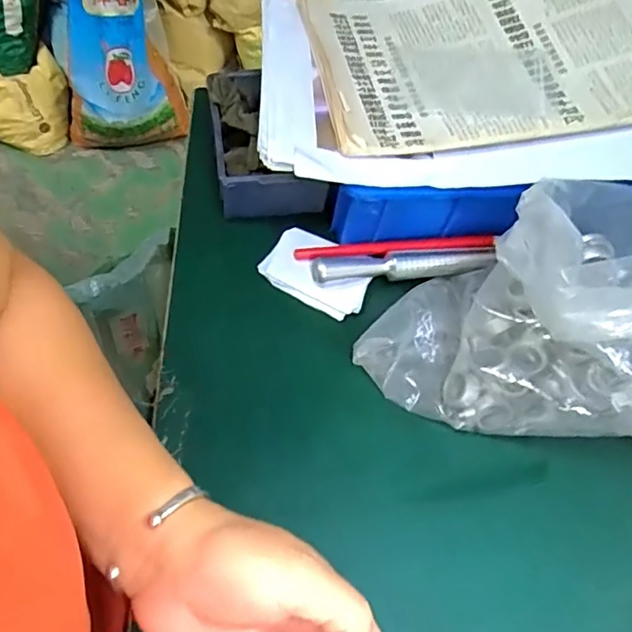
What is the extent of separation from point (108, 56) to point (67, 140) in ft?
1.060

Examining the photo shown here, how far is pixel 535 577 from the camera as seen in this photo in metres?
0.354

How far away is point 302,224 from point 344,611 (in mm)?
313

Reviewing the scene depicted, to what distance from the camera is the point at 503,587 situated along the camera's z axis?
0.348m

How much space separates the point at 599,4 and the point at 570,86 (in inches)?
3.33

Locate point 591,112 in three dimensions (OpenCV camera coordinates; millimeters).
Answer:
(195, -149, 422)

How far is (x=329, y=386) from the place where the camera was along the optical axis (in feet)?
1.322

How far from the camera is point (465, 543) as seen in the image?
0.356m

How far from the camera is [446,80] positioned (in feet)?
1.452

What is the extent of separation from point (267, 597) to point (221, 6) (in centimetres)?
149.7

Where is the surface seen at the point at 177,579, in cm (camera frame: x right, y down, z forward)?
(-5.9, 11.0, 22.6)

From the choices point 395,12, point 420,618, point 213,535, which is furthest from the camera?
point 395,12

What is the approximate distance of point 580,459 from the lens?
0.396 metres

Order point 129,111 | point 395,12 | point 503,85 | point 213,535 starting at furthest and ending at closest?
1. point 129,111
2. point 395,12
3. point 503,85
4. point 213,535

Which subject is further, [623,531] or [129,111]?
[129,111]

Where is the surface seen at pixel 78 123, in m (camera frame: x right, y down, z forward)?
(-0.715, -0.580, 1.507)

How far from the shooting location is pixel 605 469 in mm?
396

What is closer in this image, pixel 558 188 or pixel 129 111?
pixel 558 188

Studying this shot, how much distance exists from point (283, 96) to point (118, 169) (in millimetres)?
1273

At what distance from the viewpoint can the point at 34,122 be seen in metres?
1.482

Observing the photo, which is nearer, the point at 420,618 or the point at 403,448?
the point at 420,618

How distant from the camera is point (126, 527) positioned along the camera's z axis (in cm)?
23.3
